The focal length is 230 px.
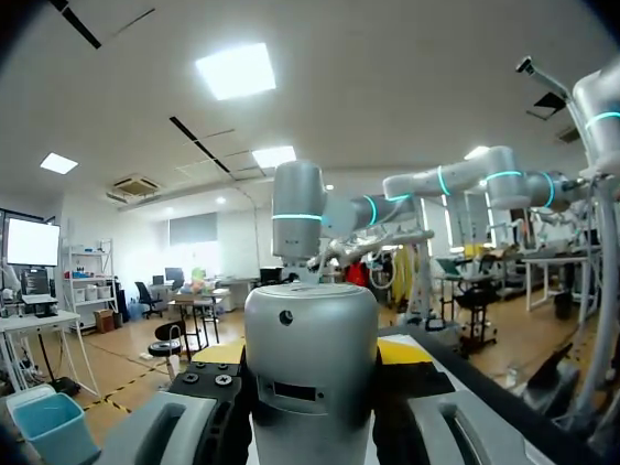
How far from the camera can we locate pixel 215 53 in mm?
1263

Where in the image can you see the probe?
[311, 400]

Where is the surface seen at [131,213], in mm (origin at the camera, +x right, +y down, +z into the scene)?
(-4222, -503, 4325)

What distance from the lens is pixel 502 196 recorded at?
0.479 m

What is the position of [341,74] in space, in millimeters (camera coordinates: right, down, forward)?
(281, -1457, 1771)

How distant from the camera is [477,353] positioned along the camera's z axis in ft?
5.108

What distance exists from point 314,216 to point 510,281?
4772 mm

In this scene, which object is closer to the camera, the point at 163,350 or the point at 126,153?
the point at 163,350

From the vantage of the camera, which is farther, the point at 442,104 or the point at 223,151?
the point at 223,151

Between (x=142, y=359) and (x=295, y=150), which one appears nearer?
(x=142, y=359)

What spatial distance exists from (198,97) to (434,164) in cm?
404.2

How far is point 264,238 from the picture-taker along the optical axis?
494.1cm

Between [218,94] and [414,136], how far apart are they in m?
2.598

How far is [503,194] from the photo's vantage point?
1.560 feet

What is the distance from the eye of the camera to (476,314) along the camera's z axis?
1.967 metres

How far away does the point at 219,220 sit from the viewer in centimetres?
499.5

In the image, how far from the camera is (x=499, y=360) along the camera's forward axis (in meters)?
1.272

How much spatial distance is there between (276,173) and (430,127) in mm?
3062
